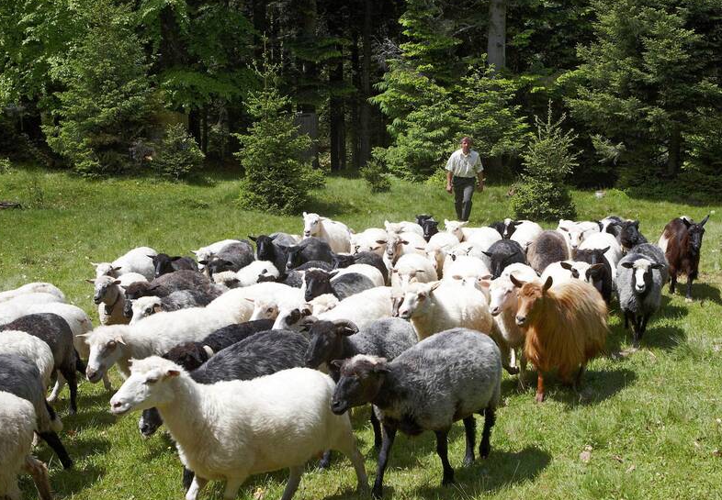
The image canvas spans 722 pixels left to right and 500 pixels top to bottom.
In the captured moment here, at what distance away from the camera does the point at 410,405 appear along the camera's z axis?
5664 mm

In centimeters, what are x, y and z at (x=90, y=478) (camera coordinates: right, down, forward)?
(-270, 229, 657)

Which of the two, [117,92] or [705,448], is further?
[117,92]

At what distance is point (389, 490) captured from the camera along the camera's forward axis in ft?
19.3

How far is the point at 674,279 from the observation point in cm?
1202

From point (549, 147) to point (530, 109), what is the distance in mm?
10689

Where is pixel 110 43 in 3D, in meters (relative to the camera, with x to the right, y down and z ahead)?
(-8.55, -7.08, 22.37)

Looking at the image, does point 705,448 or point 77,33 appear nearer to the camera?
point 705,448

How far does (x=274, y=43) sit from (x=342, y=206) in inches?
517

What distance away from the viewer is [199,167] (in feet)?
85.0

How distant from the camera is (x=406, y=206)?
21007 mm

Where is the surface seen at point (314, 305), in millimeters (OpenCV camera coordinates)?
(-602, 736, 8451)

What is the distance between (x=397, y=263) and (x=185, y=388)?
6.20m

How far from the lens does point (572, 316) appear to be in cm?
787

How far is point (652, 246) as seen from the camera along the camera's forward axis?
1075cm

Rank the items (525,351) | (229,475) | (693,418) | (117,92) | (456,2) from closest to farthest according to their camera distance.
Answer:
(229,475) → (693,418) → (525,351) → (117,92) → (456,2)

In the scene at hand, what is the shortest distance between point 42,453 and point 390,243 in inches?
264

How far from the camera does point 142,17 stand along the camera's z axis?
24.9m

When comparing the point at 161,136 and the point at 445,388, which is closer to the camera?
the point at 445,388

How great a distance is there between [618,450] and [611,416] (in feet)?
2.06

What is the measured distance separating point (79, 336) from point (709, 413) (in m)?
7.56

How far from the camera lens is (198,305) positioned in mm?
9787

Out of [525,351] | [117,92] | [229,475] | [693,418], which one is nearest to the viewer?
[229,475]
